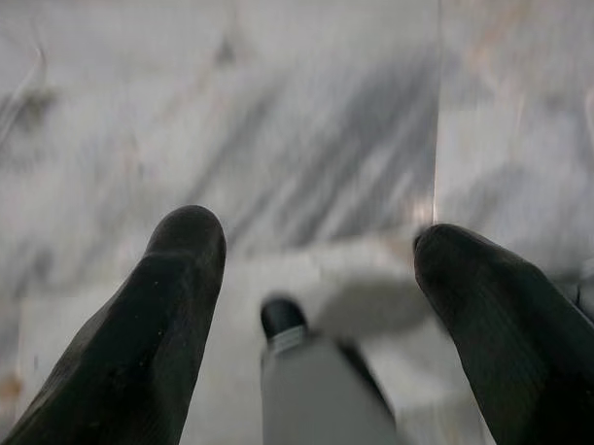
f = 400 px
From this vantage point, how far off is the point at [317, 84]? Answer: About 66.6cm from the camera.
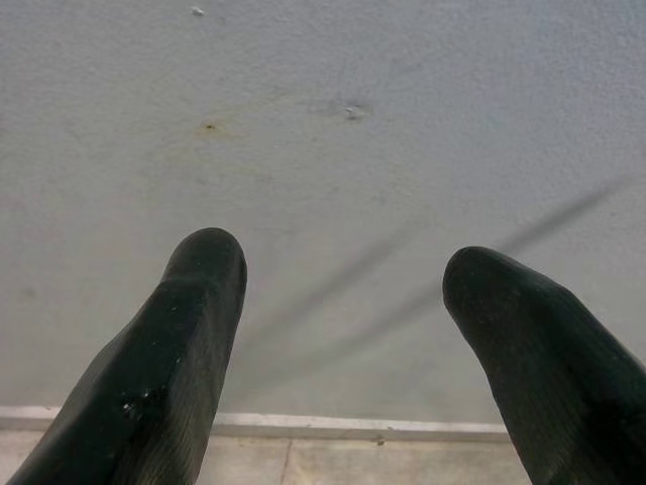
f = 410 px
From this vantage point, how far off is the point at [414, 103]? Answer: About 23.1cm from the camera.
